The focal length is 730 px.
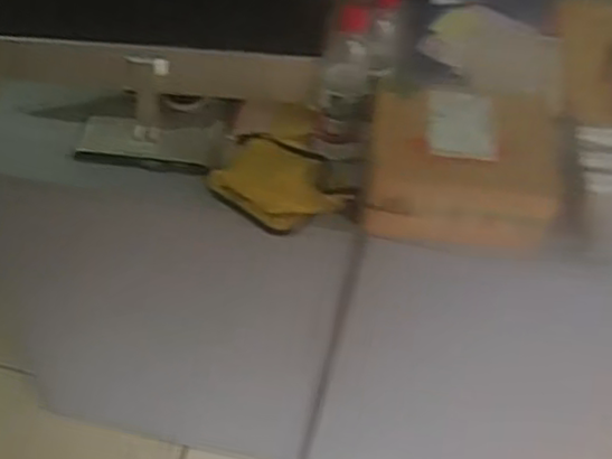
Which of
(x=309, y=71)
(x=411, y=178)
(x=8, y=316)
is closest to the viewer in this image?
(x=411, y=178)

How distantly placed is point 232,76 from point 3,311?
0.891 meters

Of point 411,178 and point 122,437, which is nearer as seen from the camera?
point 411,178

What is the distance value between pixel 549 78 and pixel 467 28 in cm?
16.0

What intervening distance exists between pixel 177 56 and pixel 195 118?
11.7 centimetres

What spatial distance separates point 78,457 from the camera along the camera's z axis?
1656 millimetres

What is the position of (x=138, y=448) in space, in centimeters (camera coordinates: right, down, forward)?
(-39.4, 51.7, 166.1)

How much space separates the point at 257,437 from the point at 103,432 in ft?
1.238

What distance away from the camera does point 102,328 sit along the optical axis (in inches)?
64.78

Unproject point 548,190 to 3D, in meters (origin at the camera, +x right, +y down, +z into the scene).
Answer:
(0.305, -0.045, 1.028)

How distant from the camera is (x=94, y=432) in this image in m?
1.693

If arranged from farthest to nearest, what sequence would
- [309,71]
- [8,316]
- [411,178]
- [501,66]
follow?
[8,316] > [501,66] > [309,71] > [411,178]

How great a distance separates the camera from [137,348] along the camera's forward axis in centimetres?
166.1

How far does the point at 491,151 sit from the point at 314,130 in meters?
0.262

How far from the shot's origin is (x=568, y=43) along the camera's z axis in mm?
1334

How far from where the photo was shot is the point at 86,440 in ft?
5.511

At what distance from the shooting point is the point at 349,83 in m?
1.052

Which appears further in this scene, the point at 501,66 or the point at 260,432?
the point at 260,432

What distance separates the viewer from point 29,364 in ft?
5.474

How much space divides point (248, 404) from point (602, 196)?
94.4cm

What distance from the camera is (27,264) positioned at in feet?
5.201

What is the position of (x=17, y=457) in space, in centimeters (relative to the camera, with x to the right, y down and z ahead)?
(-70.1, 55.3, 166.2)

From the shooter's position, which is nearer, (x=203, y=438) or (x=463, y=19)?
(x=463, y=19)
